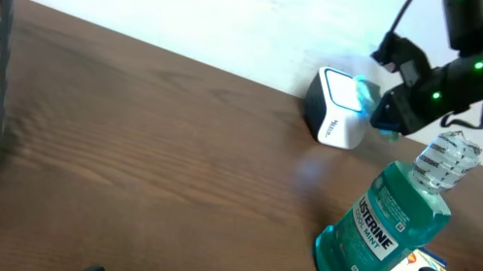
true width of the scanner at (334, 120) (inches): 5.1
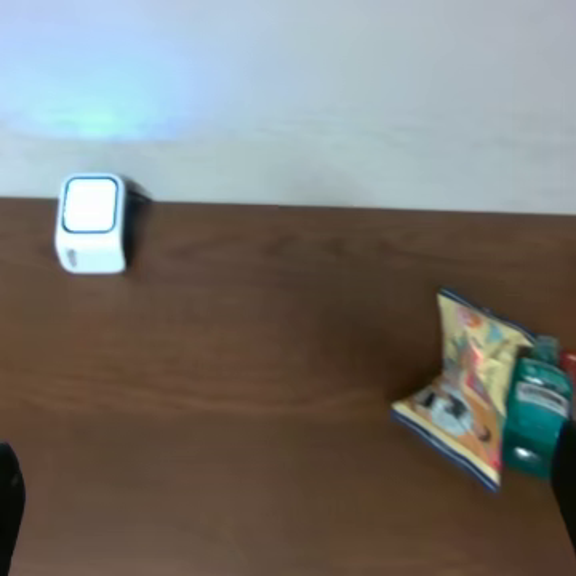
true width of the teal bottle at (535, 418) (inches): 2.9
